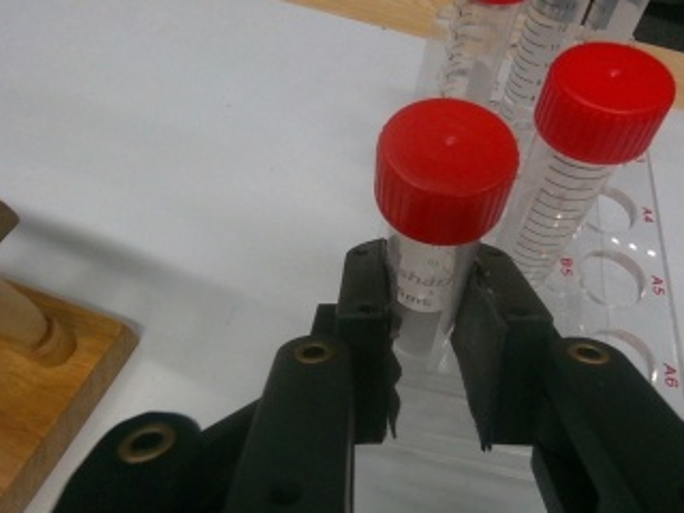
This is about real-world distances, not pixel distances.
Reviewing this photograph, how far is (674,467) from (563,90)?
0.057m

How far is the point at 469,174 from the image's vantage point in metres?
0.053

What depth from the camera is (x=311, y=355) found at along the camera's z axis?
0.072 metres

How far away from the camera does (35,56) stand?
0.293 meters

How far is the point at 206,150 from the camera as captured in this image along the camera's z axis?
0.246 metres

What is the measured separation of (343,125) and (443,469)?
0.178 meters

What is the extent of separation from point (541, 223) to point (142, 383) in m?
0.159

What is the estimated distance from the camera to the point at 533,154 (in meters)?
0.077

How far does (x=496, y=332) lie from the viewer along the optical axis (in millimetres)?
72

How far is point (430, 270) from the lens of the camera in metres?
0.072

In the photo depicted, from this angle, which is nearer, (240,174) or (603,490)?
(603,490)

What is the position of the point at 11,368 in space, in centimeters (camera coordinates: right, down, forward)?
(-11.5, 3.9, 17.0)

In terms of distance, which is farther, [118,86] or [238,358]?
[118,86]

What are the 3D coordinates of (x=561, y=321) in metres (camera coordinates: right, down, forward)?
(0.053, 0.016, 0.107)

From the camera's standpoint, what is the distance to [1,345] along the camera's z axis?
0.572ft

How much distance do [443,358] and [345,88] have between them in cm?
21.5

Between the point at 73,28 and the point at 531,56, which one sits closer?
the point at 531,56

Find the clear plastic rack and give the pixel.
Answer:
(631, 311)
